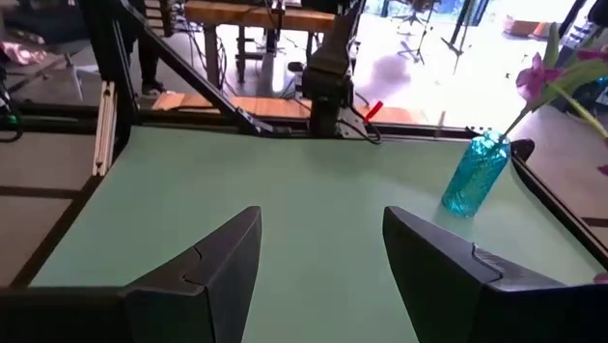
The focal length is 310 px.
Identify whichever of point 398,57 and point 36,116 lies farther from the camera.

point 398,57

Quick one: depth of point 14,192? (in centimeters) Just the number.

43.9

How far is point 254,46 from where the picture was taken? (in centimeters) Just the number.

299.3

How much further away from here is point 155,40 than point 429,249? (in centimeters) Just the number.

40.5

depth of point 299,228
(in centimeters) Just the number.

43.8

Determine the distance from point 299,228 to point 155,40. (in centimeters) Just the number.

36.5

